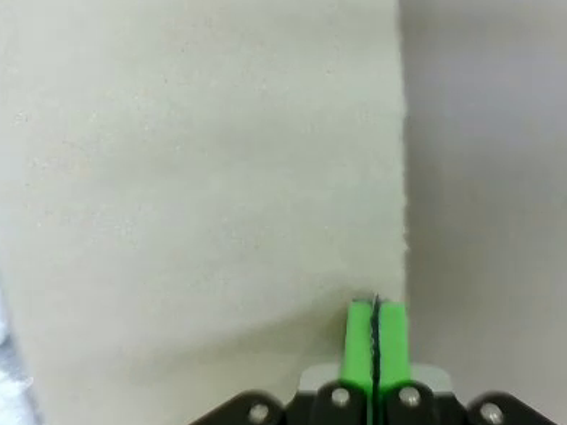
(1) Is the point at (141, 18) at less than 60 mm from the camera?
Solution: No
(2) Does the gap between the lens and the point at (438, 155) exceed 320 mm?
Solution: No
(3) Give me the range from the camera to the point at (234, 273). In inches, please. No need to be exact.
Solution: Approx. 5 in
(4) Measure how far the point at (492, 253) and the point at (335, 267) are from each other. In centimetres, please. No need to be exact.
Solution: Approx. 10 cm
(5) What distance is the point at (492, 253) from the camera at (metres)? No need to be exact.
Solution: Approx. 0.21 m
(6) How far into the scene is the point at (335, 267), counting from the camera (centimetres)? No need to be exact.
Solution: Approx. 14 cm
